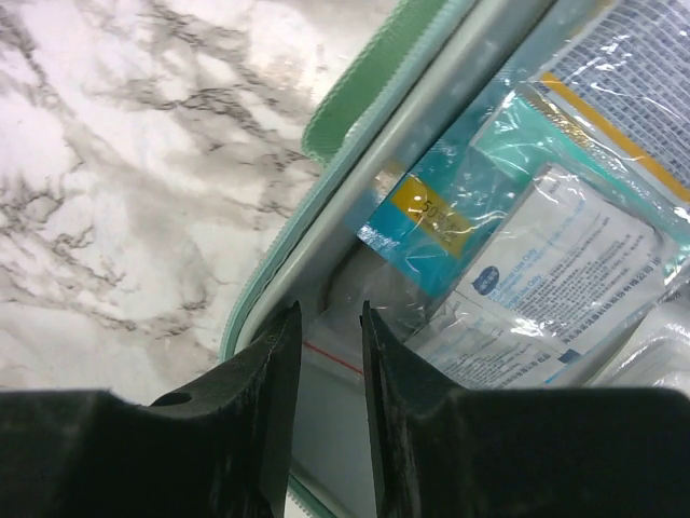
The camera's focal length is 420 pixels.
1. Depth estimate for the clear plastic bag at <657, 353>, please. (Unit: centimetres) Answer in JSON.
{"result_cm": 15.3}
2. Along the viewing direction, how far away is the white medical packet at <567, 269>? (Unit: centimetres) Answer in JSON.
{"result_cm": 12.9}
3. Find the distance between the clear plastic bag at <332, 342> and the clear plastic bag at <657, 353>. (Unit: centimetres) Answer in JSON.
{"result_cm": 12.2}
